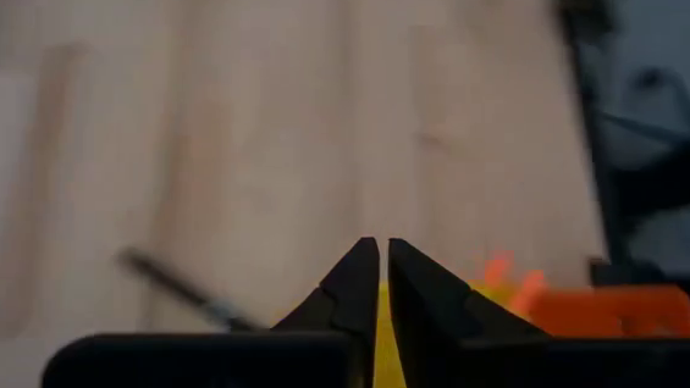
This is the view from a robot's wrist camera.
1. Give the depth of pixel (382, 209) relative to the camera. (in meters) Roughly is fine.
0.29 meters
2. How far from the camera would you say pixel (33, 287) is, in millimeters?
239 millimeters
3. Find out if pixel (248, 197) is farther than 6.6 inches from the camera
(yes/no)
yes
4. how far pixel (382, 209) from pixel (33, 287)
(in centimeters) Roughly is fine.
23 centimeters
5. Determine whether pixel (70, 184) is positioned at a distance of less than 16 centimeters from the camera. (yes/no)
no
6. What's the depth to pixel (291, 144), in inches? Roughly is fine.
12 inches
